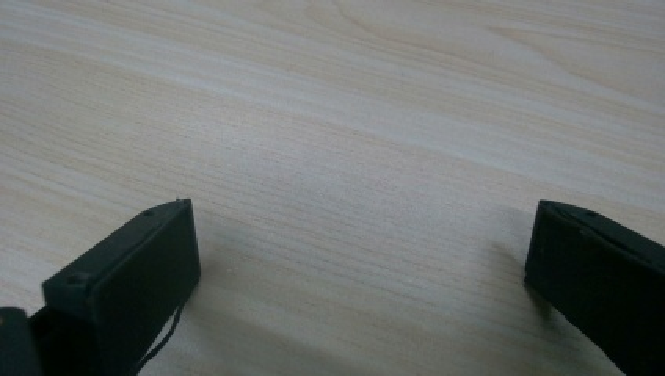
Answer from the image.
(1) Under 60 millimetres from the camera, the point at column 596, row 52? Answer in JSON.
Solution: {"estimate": false}
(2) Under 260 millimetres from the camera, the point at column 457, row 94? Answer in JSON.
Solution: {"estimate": true}
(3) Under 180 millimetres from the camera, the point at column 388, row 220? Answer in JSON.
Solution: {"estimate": true}
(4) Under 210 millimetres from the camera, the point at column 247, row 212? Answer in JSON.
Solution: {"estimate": true}
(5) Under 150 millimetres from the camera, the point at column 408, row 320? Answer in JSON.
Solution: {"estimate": true}
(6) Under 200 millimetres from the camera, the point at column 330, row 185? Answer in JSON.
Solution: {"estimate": true}
